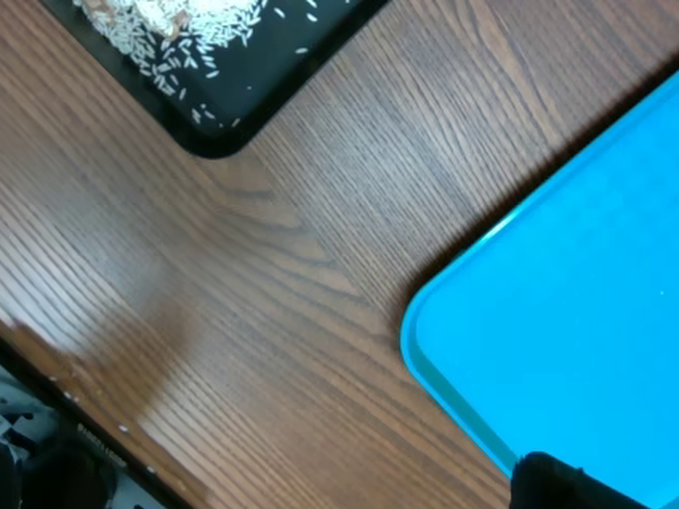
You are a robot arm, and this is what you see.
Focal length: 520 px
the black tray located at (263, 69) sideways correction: Left 0.3cm.
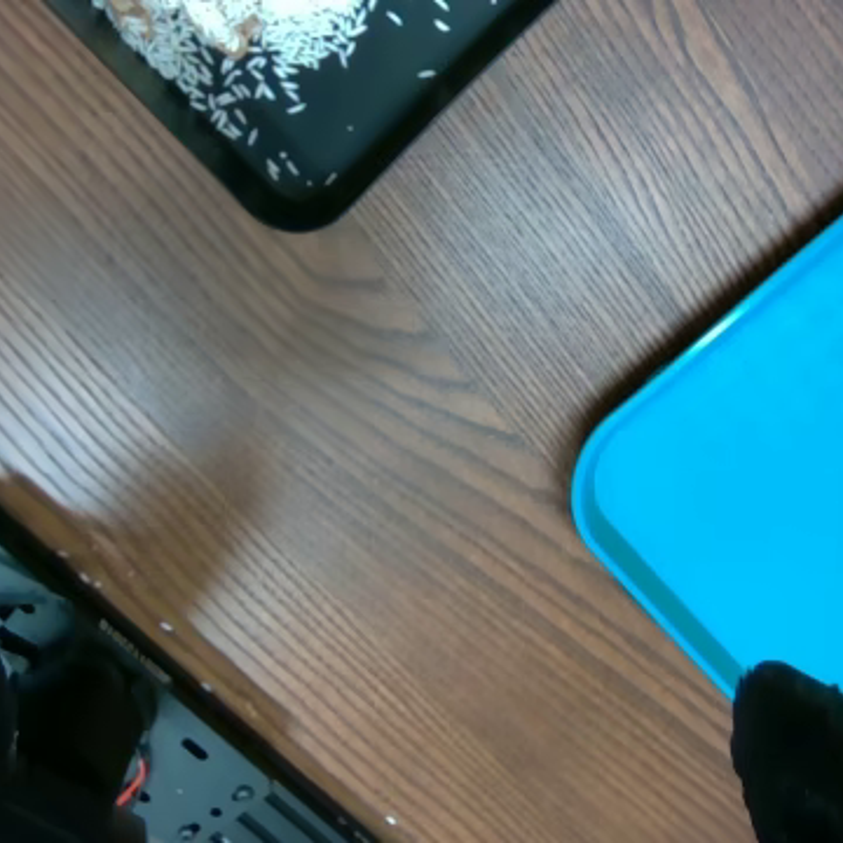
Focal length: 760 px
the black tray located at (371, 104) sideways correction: Left 0.3cm.
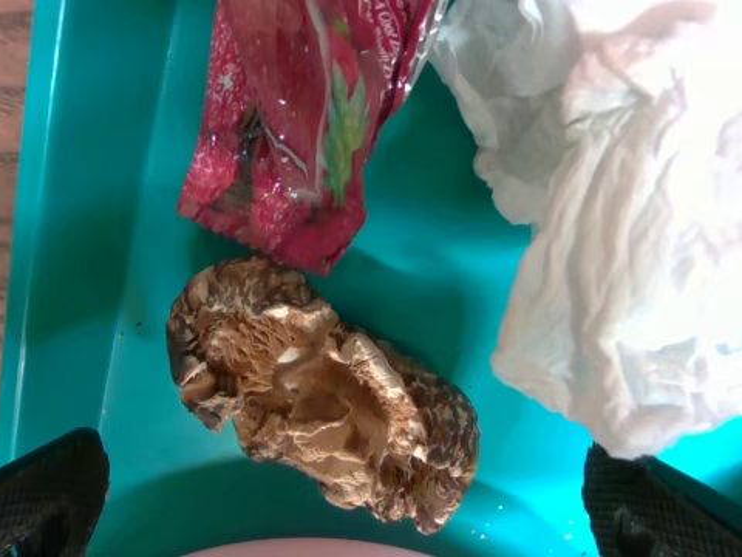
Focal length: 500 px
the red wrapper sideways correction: Left 1.1cm.
